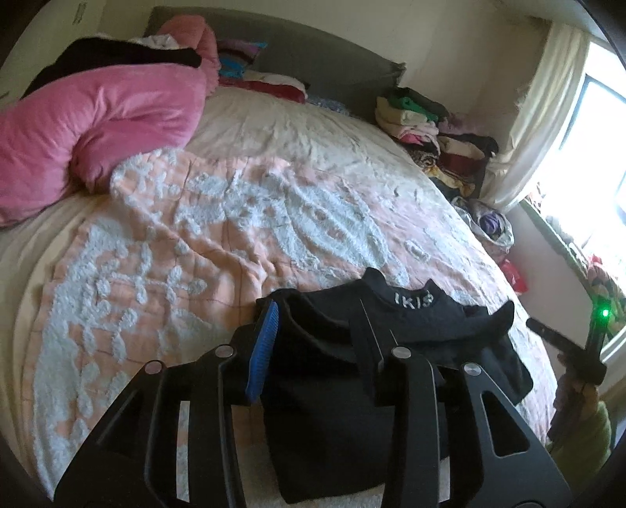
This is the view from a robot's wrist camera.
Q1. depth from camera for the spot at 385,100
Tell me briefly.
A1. Depth: 1.558 m.

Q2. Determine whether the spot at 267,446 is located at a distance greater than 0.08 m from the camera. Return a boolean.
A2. True

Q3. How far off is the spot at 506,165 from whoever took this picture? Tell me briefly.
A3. Close to 1.313 m.

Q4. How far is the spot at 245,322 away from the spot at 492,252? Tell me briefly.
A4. Estimated: 1.632 m.

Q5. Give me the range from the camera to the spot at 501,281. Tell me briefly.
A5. Somewhere near 0.534 m.

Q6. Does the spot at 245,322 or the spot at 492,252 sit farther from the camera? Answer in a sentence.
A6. The more distant is the spot at 492,252.

